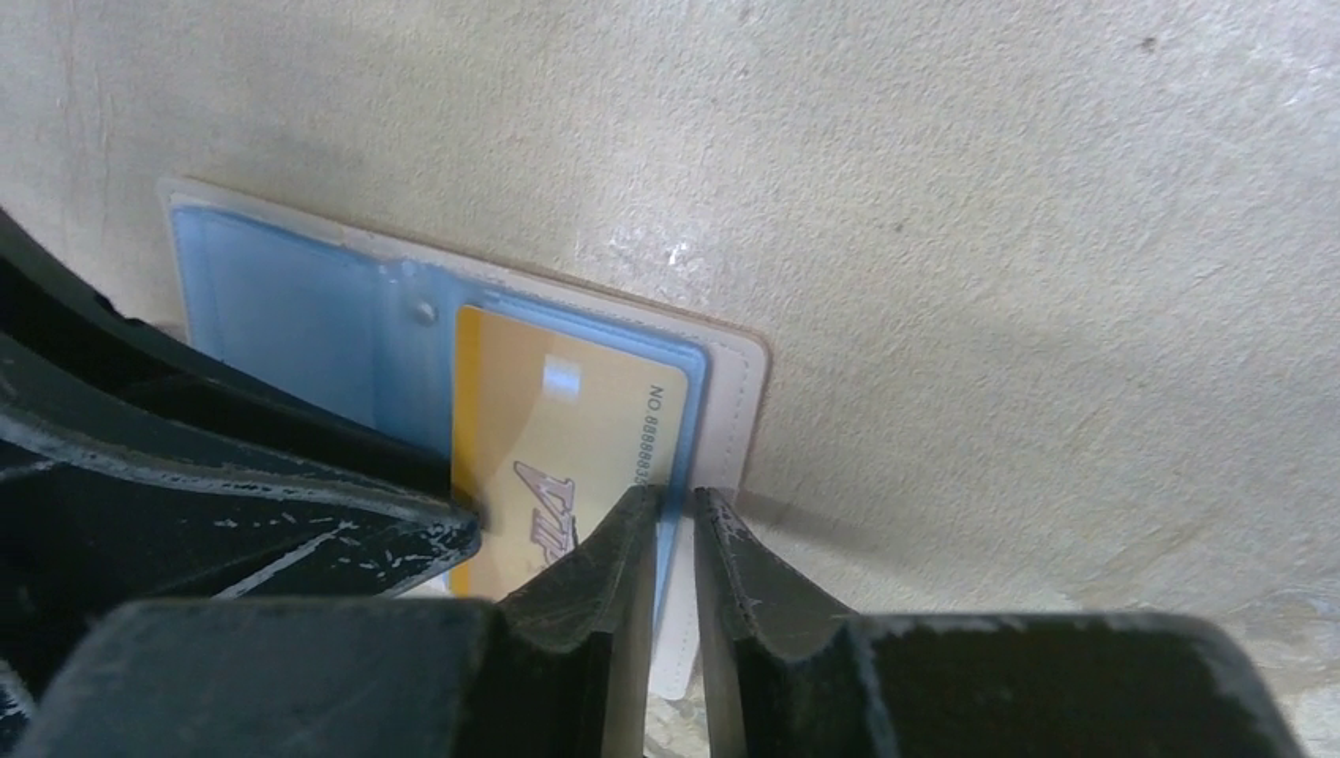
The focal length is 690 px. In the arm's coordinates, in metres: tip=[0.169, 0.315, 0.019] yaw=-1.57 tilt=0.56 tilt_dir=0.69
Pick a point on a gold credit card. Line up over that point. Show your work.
Gold credit card: pixel (564, 406)
Spot straight below the gripper: (690, 488)
Error right in the picture ≈ -0.029 m
Error up in the picture ≈ 0.017 m
Picture right, in the arm's axes = (cos(yaw), sin(yaw)) = (cos(-1.57), sin(-1.57)) = (0.001, -1.000)
Picture up, in the arm's axes = (-sin(yaw), cos(yaw)) = (1.000, 0.001)
Move = error right × picture right + error up × picture up = -0.029 × (0.001, -1.000) + 0.017 × (1.000, 0.001) = (0.017, 0.029) m
Goal = tip + move = (0.169, 0.315) + (0.017, 0.029) = (0.186, 0.344) m
Distance to move = √(0.017² + 0.029²) = 0.034 m
Lined up already (within 0.02 m)? 0.034 ≥ 0.02, so no
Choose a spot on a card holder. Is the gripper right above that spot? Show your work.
Card holder: pixel (327, 300)
Spot straight below the gripper: (690, 488)
Error right in the picture ≈ -0.094 m
Error up in the picture ≈ 0.036 m
Picture right, in the arm's axes = (cos(yaw), sin(yaw)) = (cos(-1.57), sin(-1.57)) = (0.001, -1.000)
Picture up, in the arm's axes = (-sin(yaw), cos(yaw)) = (1.000, 0.001)
Move = error right × picture right + error up × picture up = -0.094 × (0.001, -1.000) + 0.036 × (1.000, 0.001) = (0.036, 0.094) m
Goal = tip + move = (0.169, 0.315) + (0.036, 0.094) = (0.205, 0.409) m
Distance to move = √(0.036² + 0.094²) = 0.101 m
Lined up (within 0.02 m)? 0.101 ≥ 0.02, so no
